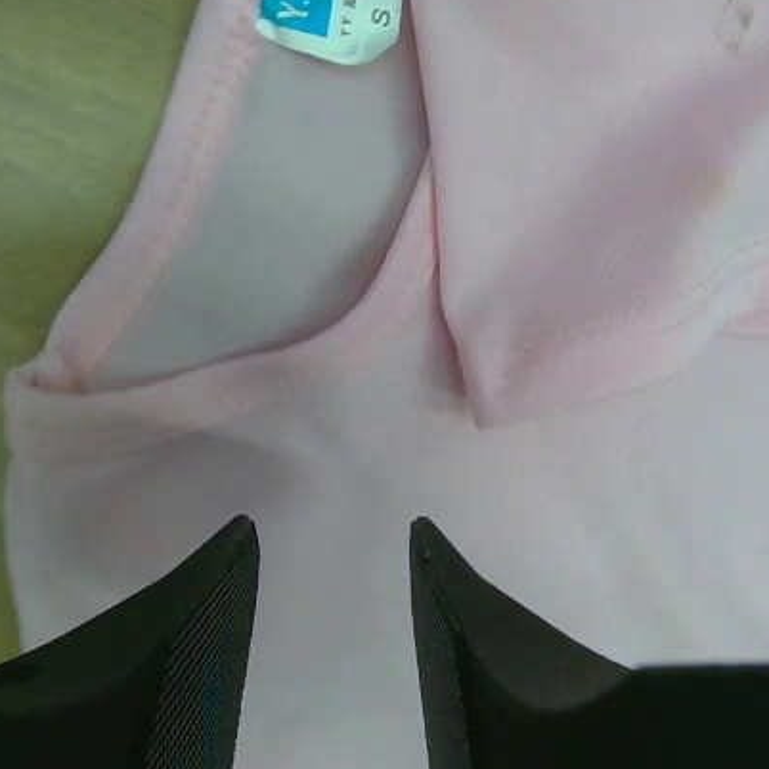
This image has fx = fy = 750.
How far is the pink cloth located at (490, 226) from my fingertips in centimeters?
About 8.1 cm.
Along the direction of approach, how far does the small blue-and-white label lie ahead of the tips in centimeters?
The small blue-and-white label is 8.4 cm ahead.
What lateral offset do the fingertips have to make up to be aligned with the small blue-and-white label in centimeters?
0.9 cm left, roughly.
